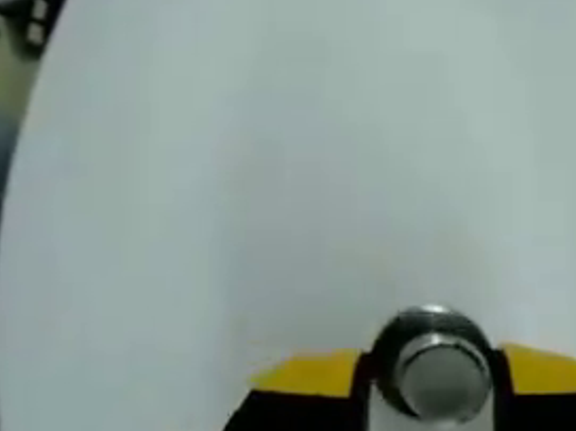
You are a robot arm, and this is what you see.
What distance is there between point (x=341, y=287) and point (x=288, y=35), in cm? 10.8 centimetres
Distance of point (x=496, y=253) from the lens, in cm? 14.0 centimetres
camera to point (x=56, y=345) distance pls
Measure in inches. 6.8 inches
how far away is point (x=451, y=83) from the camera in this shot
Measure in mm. 160 millimetres
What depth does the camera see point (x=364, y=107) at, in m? 0.166 metres
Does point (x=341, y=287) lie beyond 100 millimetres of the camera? yes
